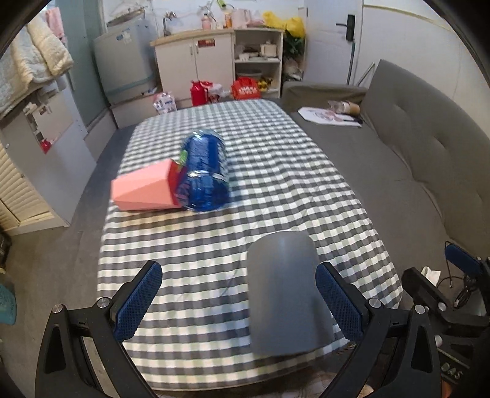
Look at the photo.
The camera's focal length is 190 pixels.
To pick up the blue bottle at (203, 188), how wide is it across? 5.8 cm, roughly.
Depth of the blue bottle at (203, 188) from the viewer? Its depth is about 21.6 cm.
